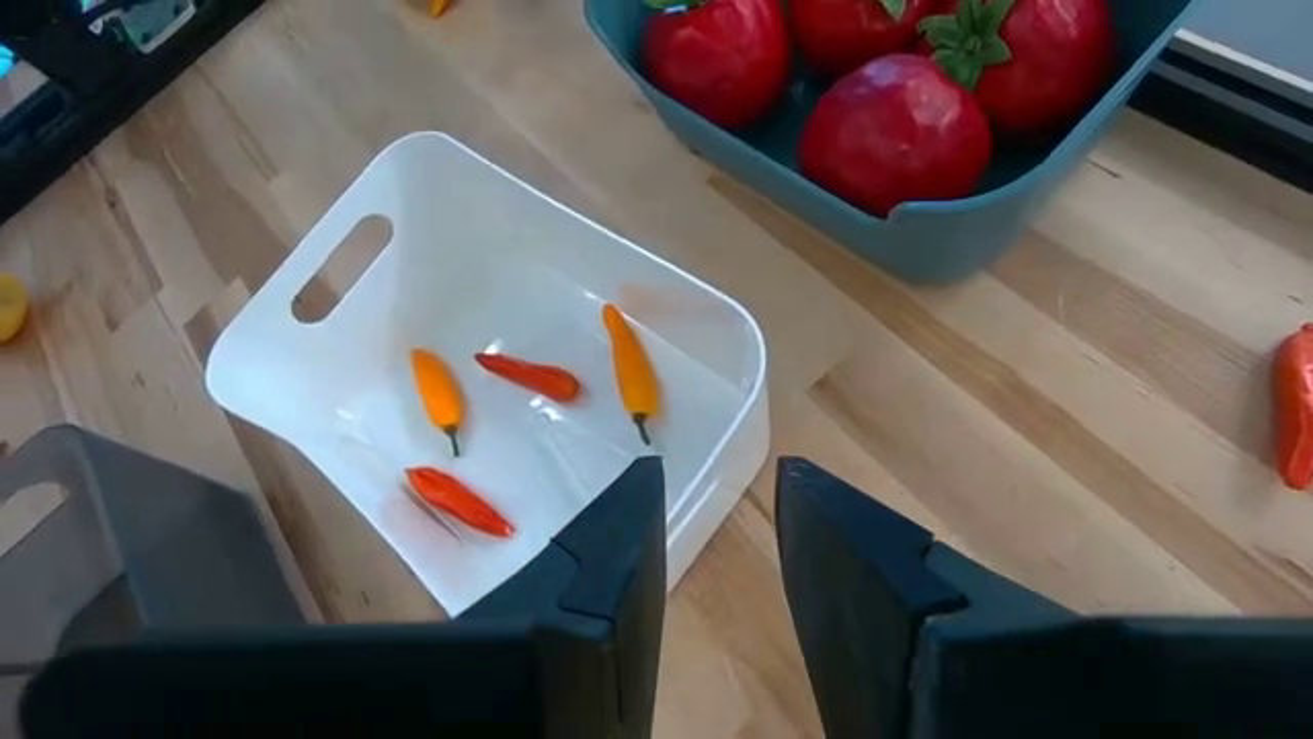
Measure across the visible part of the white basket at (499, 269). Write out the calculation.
Physical span ~ 15.1 cm
Edges: (382, 535), (633, 244)
Apparent span = sqrt((633 - 382)**2 + (535 - 244)**2) = 384 px
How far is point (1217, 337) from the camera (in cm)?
23.9
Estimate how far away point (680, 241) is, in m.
0.317
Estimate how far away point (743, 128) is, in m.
0.314
